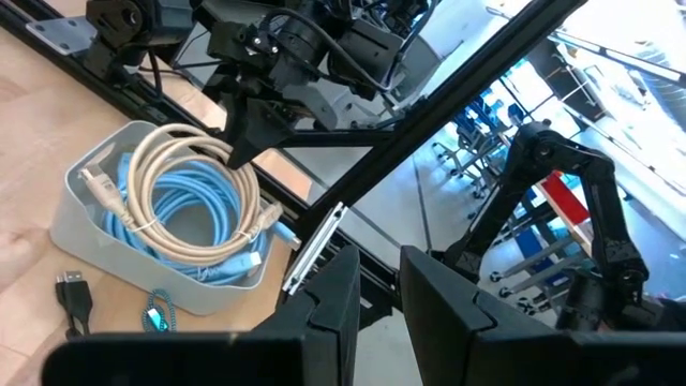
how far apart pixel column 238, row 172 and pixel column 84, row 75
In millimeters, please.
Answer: 263 mm.
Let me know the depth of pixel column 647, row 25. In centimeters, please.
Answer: 351.5 cm.
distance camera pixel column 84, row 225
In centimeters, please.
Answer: 29.6 cm.
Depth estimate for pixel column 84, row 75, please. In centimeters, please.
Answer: 45.3 cm.
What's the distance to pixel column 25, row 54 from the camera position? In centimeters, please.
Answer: 42.5 cm.
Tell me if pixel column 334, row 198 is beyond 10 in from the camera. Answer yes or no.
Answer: Yes.
